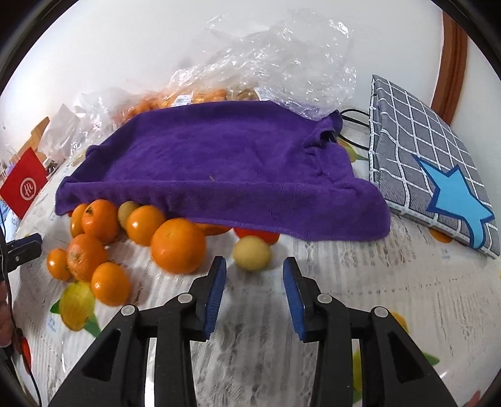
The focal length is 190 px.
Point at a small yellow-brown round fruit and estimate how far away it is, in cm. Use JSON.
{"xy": [251, 250], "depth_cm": 12.1}
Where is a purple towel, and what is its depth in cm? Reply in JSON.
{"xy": [242, 164], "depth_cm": 20.1}
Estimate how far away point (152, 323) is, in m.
0.061
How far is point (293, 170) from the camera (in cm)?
18.9
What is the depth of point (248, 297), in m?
0.117
